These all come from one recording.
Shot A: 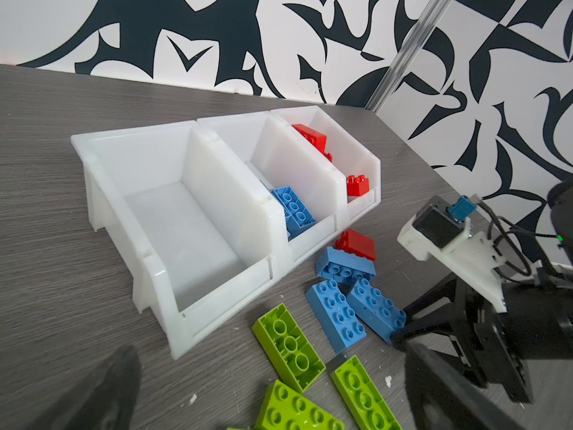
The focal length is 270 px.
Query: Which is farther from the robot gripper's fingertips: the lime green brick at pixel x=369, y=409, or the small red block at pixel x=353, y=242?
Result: The small red block.
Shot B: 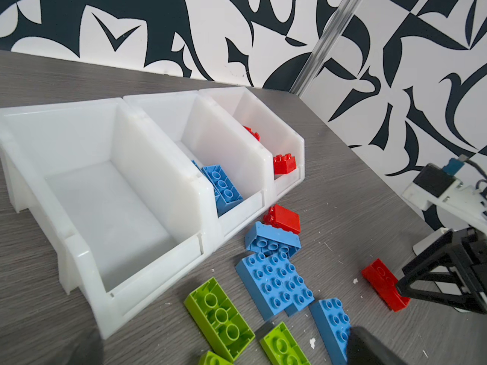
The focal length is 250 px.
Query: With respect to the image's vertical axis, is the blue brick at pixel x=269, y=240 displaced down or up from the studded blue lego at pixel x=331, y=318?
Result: Up.
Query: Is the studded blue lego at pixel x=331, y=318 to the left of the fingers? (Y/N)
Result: N.
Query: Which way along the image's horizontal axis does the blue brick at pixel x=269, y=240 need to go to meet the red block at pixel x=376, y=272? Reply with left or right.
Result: Right.
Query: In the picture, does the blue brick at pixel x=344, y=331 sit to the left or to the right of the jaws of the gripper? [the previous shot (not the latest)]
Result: Right.
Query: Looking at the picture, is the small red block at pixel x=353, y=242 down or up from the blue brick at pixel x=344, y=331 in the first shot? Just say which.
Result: Up.
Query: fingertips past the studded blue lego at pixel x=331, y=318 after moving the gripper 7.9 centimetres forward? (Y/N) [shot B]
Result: N.
